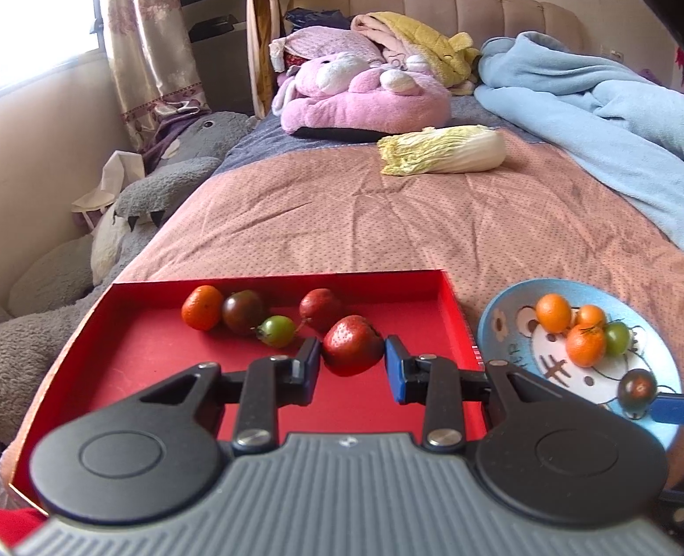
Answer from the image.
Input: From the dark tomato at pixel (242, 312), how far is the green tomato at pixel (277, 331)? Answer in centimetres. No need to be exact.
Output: ~3 centimetres
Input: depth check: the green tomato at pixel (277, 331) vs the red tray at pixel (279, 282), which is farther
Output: the red tray
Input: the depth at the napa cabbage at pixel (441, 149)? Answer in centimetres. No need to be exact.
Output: ~46 centimetres
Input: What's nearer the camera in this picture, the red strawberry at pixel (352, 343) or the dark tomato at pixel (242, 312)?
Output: the red strawberry
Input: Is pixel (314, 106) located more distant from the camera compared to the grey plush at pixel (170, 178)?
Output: no
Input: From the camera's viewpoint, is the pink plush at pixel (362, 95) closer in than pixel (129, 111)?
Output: yes
